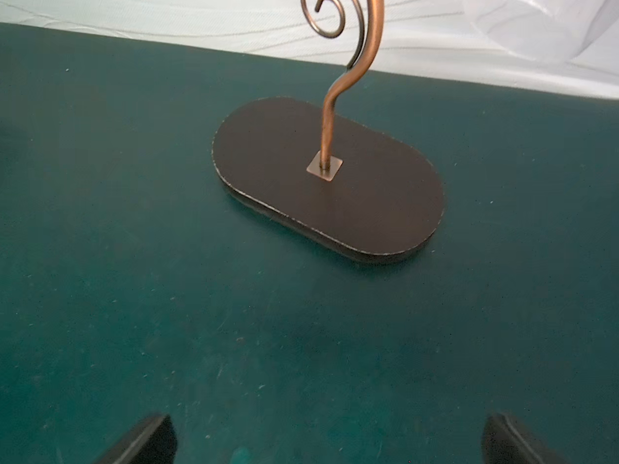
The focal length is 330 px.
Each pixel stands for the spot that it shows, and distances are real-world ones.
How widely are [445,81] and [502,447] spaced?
405mm

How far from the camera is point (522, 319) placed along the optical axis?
262 mm

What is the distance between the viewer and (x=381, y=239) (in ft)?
0.912

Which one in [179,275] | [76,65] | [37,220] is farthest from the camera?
[76,65]

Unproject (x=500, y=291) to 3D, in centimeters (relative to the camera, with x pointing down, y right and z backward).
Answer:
(4.8, 16.2, -27.3)

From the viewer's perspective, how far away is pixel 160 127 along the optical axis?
1.197 feet

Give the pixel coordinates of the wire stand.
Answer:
[329,179]

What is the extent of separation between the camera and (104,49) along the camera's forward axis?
432 mm

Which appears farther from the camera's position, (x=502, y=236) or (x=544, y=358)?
(x=502, y=236)

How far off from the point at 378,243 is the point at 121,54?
0.388 meters

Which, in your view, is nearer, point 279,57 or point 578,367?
point 578,367

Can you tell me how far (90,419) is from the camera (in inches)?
8.98

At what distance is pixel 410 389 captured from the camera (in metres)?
0.236

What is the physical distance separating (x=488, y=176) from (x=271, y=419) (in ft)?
0.959

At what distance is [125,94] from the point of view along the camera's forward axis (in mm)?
390

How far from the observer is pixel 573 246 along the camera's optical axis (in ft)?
0.969

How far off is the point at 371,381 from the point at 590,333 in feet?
0.599

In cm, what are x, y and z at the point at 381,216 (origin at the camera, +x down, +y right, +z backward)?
(-1.2, 6.4, -28.9)
